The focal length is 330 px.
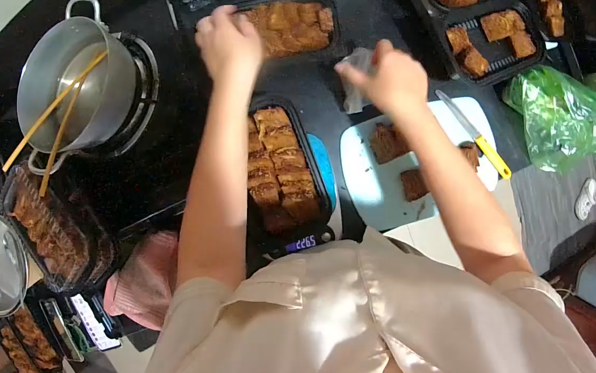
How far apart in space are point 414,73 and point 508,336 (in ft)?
1.093

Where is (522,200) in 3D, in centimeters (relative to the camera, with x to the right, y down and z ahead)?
(109.8, 4.9, 132.1)

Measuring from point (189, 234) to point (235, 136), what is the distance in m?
0.124

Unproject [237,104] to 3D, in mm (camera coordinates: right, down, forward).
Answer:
(-73, -97, 374)

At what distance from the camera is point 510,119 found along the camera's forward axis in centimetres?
53.2

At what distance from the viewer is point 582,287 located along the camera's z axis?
985mm

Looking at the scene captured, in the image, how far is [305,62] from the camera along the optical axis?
50.7 cm

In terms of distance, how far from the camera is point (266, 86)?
0.509m

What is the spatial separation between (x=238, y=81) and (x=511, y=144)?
1.693ft

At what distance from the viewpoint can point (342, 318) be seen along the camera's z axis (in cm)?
22.9

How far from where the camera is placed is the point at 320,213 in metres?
0.488

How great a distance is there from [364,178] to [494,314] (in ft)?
1.160

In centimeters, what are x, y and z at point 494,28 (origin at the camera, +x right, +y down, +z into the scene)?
(32.1, -27.6, 42.8)

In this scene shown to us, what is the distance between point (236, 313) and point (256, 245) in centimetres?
32.3

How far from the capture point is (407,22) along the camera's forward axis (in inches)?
20.35

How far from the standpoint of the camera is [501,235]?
1.044 feet

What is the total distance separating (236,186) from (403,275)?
0.689 feet

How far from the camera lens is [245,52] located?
0.378m
